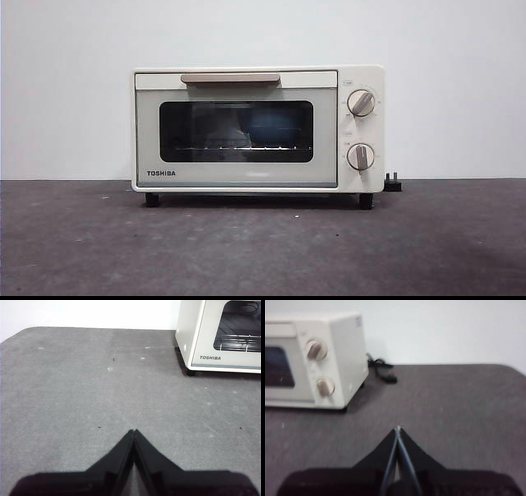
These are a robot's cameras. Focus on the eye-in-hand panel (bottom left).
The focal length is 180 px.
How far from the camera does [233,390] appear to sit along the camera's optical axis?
367 mm

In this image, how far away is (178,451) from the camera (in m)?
0.24

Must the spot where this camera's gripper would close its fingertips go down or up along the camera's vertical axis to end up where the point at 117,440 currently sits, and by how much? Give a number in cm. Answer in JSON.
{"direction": "down", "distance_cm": 2.9}

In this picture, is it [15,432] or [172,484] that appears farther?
[15,432]

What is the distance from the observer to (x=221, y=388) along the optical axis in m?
0.37

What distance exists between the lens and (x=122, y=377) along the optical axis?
397 mm

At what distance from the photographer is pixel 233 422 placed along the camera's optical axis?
0.964ft

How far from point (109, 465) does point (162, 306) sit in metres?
0.66

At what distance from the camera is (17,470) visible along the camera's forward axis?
21.8 centimetres

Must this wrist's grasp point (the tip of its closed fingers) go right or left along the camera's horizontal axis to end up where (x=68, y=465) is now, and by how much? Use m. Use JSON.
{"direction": "left", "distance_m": 0.080}

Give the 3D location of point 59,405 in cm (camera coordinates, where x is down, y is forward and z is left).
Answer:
(1.2, 31.5, 12.6)

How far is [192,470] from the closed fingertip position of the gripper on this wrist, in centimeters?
13.6

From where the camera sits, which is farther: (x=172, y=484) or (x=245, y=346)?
(x=245, y=346)

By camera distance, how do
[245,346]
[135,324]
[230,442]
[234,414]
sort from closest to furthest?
[230,442] → [234,414] → [245,346] → [135,324]

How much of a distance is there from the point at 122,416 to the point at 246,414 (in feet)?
0.68

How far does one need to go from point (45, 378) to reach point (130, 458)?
13.35 inches

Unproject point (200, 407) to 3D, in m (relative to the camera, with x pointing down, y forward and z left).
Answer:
(0.016, 0.322, -0.117)

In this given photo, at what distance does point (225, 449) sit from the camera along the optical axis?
25.1 centimetres

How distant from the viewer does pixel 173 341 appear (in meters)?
0.58

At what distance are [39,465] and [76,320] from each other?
1.856ft

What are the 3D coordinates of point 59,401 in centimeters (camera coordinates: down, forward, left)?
(0.6, 32.2, 12.8)

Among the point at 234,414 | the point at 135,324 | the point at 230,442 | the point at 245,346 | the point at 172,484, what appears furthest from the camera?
the point at 135,324

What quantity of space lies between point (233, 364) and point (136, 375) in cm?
19.7

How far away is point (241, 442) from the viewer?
0.26m

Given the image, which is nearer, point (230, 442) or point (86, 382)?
point (230, 442)

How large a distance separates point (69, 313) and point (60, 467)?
577 mm

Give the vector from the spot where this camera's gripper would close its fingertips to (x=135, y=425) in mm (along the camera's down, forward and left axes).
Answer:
(12, 160, -2)
